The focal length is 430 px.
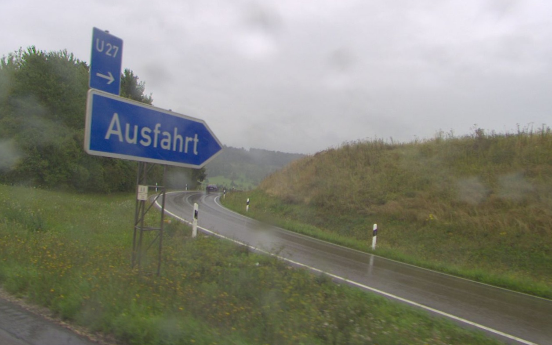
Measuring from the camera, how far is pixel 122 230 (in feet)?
50.3

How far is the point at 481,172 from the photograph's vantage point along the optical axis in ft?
75.3

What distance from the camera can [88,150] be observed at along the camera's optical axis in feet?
21.4

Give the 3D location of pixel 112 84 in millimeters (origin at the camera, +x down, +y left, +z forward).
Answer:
(-1335, 2577, 6882)

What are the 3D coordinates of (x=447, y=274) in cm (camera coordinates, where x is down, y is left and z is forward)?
(313, -549, 1381)

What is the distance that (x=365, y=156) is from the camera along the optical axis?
35.5 metres

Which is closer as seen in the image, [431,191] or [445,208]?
[445,208]

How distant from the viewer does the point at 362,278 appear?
938cm

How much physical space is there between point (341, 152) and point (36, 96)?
3647 cm

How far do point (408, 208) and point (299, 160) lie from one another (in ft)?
94.6

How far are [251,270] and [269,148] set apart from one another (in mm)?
2516

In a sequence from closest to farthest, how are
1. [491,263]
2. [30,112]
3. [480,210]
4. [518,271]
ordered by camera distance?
[30,112]
[518,271]
[491,263]
[480,210]

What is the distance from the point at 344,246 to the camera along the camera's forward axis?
18.0 m

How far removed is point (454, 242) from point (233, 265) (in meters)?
12.1

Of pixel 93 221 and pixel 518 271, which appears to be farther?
pixel 93 221

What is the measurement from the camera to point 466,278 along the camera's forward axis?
13164 mm

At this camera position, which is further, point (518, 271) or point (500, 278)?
point (518, 271)

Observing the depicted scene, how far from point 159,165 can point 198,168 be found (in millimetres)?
1047

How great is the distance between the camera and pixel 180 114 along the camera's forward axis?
8095 mm

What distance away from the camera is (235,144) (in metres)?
8.84

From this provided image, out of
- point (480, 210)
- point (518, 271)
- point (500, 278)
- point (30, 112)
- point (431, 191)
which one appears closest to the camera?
point (30, 112)

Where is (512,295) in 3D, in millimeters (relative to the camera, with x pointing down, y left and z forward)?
(3317, -6627, 12107)

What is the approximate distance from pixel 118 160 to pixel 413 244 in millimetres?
15310
